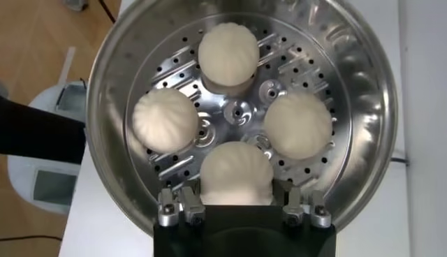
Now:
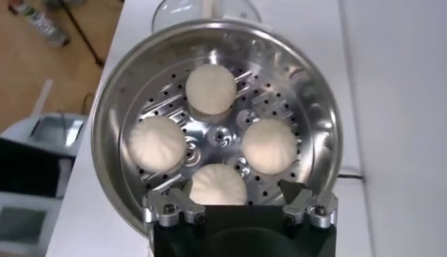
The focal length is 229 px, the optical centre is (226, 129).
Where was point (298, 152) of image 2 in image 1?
[333, 133]
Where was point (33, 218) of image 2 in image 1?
[66, 182]
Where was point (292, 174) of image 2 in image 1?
[324, 160]
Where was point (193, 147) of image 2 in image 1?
[207, 124]
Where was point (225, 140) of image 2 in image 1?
[244, 117]
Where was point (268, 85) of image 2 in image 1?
[299, 49]
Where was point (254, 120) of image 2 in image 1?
[280, 93]
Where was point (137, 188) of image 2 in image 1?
[145, 170]
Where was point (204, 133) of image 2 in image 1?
[220, 108]
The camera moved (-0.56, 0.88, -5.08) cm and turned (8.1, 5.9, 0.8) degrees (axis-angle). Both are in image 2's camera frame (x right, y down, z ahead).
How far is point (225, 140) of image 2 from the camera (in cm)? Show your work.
Same point in image 1: (244, 117)
Lens distortion: small
Corrected for the turn = (244, 117) rotated by (-8.1, -5.9, -0.8) degrees = (220, 149)
Parallax in y = 149 - 140 = 9 px, too small to triangulate
Depth by eye ≈ 34.1 cm
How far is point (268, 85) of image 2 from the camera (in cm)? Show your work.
Same point in image 1: (299, 49)
Lens distortion: small
Corrected for the turn = (299, 49) rotated by (-8.1, -5.9, -0.8) degrees = (271, 85)
Parallax in x = 271 - 268 = 3 px, too small to triangulate
Depth by eye ≈ 37.3 cm
